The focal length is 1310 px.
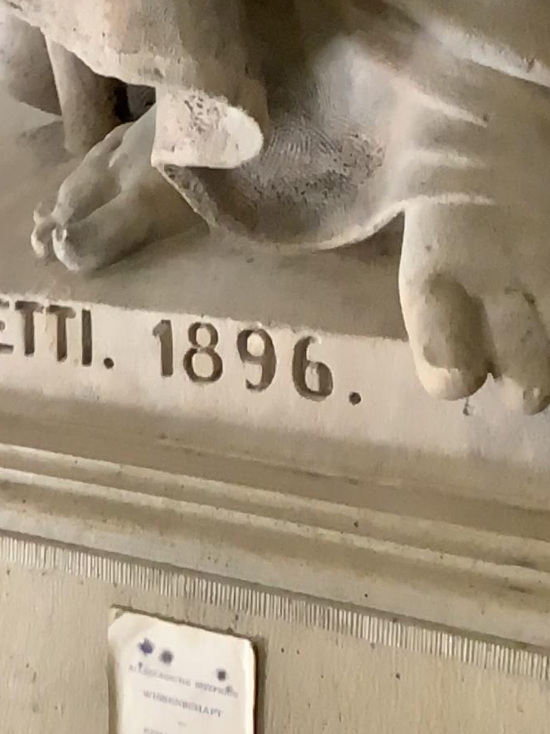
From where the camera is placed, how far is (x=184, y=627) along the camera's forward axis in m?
1.16

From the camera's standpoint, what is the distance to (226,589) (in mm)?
1139

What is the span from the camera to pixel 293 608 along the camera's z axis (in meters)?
1.11

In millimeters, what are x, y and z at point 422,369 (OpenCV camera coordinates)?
(114, 1, 1031)

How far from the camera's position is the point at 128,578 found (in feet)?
3.87

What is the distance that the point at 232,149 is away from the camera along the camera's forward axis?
1.10 m

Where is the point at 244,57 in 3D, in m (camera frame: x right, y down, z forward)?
(-0.02, -0.25, 1.06)

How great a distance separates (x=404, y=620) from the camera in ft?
3.52

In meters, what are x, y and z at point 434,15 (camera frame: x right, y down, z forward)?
(0.13, -0.29, 1.07)

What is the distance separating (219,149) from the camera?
3.63ft

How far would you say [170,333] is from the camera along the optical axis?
120 centimetres

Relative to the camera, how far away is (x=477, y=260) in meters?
1.04
